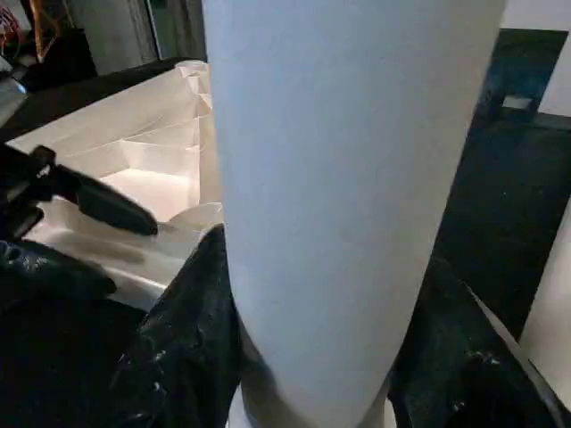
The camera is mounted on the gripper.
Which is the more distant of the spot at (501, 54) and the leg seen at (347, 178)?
spot at (501, 54)
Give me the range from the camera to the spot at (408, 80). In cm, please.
4.4
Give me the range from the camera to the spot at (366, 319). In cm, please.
6.3
